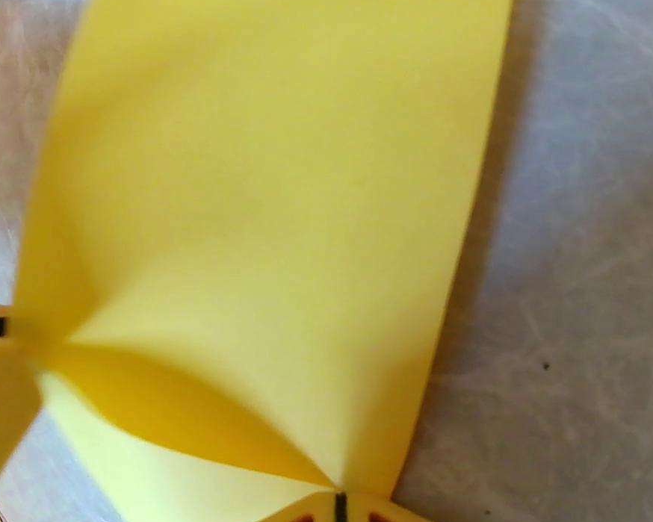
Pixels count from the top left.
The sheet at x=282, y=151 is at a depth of 81 mm.
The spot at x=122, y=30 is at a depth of 102 mm.
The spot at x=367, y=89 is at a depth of 72 mm.
